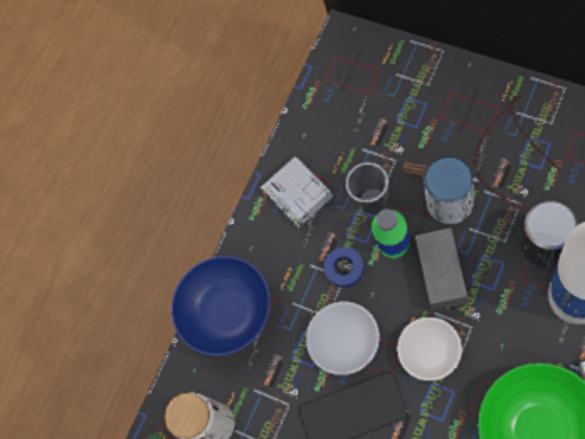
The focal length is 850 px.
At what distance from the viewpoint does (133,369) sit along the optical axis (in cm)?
206.7

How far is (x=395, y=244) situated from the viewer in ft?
4.219

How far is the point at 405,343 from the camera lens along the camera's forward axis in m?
1.284

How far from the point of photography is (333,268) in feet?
4.412

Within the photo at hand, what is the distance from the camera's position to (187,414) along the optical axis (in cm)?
119.3

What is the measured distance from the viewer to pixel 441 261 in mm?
1283

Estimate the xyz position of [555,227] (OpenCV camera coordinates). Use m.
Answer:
(0.379, 0.012, 1.200)

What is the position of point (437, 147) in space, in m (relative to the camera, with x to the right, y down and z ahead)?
(0.240, -0.120, 1.394)

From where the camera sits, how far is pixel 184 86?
2.295 metres

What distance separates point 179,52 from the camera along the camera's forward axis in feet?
7.651

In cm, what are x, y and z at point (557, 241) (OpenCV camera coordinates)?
(37.9, 3.1, 119.3)

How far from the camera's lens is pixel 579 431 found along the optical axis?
3.919ft
